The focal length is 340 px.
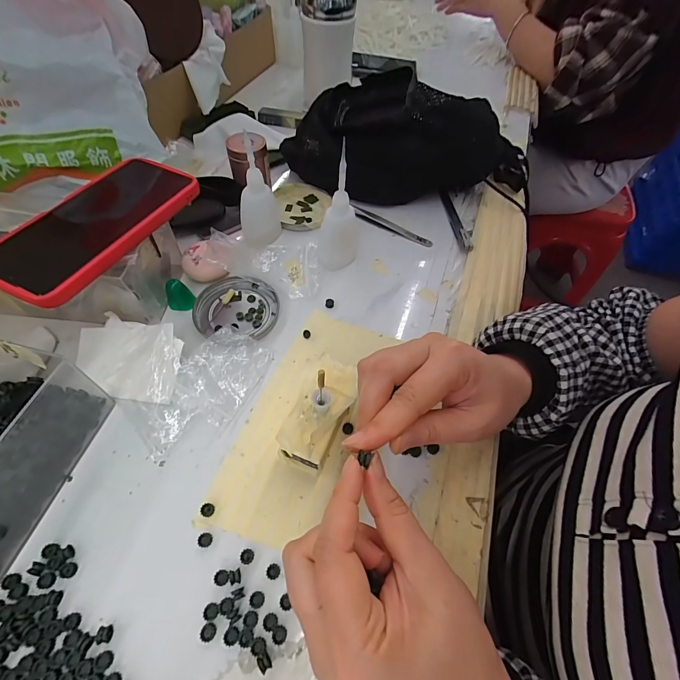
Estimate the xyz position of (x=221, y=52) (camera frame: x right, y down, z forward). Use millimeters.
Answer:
(-167, -406, 482)

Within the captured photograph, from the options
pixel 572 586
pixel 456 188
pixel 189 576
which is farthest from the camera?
pixel 456 188

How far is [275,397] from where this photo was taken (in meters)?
0.290

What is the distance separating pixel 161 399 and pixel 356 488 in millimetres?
182

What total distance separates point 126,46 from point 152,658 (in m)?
0.550

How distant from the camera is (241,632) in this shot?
8.05 inches

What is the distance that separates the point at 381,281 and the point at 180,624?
1.037ft

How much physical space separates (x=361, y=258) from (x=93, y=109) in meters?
0.323

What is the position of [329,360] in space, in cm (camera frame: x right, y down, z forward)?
(-0.9, 1.7, 27.4)

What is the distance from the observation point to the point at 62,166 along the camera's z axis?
14.08 inches

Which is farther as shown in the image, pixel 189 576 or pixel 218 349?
pixel 218 349

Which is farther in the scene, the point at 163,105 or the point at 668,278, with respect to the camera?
the point at 668,278

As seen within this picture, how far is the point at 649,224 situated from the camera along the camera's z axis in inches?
54.48

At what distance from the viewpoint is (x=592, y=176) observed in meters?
0.839

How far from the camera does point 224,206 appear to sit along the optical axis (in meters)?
0.402

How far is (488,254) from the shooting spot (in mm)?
388

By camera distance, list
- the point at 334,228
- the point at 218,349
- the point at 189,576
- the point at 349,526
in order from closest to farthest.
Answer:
the point at 349,526 < the point at 189,576 < the point at 218,349 < the point at 334,228

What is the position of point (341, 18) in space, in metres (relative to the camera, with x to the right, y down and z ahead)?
(0.002, -0.435, 0.462)

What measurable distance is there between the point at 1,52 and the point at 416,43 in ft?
2.560

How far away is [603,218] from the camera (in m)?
0.952

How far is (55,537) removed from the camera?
22.7 centimetres

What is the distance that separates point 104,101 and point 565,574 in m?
0.569

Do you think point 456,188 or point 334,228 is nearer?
point 334,228
